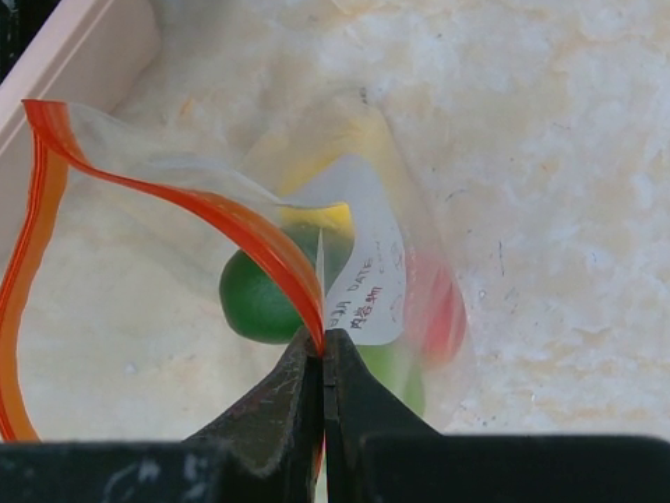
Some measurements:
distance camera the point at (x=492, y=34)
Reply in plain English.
The point at (x=492, y=34) appears at a camera distance of 0.371 meters.

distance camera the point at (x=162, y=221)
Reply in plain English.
The point at (x=162, y=221) appears at a camera distance of 0.378 meters.

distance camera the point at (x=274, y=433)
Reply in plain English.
The point at (x=274, y=433) appears at a camera distance of 0.075 meters.

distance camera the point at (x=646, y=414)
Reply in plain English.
The point at (x=646, y=414) appears at a camera distance of 0.390 meters.

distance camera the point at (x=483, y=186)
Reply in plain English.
The point at (x=483, y=186) appears at a camera distance of 0.378 meters.

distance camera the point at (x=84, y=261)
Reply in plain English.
The point at (x=84, y=261) appears at a camera distance of 0.380 meters.

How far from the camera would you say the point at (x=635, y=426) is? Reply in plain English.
From the lens, the point at (x=635, y=426) is about 0.391 meters away.

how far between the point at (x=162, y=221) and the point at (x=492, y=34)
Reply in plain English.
The distance from the point at (x=162, y=221) to the point at (x=492, y=34) is 0.259 meters.

